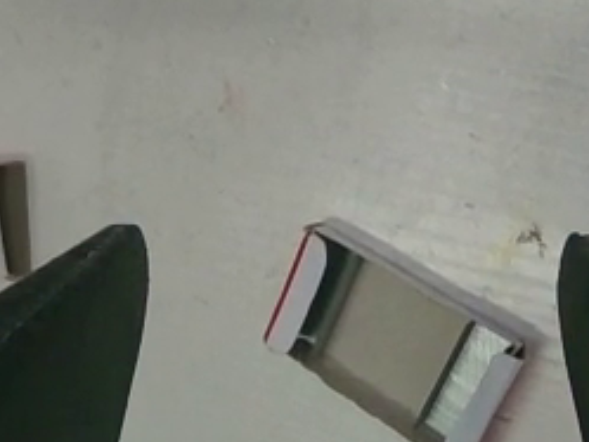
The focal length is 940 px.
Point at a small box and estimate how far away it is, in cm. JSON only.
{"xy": [424, 353], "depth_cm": 25.6}
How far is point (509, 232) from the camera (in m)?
0.246
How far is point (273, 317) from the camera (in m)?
0.268
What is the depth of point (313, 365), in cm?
26.9
